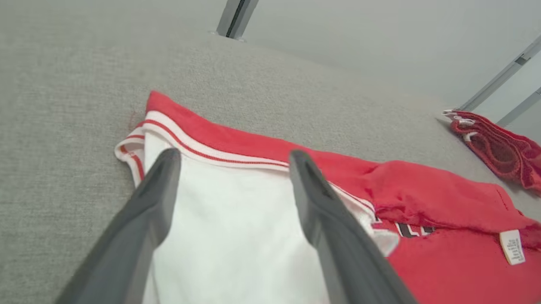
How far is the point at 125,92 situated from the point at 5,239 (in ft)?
0.425

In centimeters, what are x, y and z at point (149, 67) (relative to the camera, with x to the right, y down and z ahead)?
(-11.0, -7.7, 25.5)

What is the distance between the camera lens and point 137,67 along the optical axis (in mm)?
247

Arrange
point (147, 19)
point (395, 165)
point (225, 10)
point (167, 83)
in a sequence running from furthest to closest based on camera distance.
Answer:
point (225, 10) > point (147, 19) > point (395, 165) > point (167, 83)

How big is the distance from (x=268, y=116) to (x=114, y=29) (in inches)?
7.07

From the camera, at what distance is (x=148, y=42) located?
28.7 cm

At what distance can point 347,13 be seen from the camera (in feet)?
2.482

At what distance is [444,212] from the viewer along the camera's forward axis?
0.276 metres

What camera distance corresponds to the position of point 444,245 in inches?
10.49

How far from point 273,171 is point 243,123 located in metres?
0.067

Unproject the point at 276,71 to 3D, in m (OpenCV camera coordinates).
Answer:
(0.008, -0.102, 0.367)

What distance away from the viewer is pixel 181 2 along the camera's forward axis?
602mm

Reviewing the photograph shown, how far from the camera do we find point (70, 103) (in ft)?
0.617

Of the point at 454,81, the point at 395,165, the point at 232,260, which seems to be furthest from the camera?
the point at 454,81

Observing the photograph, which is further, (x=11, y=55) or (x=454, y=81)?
(x=454, y=81)

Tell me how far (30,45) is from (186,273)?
0.718 feet

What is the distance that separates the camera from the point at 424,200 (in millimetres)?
270

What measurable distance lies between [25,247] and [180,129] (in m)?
0.104

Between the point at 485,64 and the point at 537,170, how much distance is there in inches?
30.36

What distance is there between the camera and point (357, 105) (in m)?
0.400

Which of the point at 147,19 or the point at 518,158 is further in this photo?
the point at 518,158

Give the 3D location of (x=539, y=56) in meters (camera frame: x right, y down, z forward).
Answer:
(0.931, -0.331, 1.039)

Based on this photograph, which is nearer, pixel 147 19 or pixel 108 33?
pixel 108 33
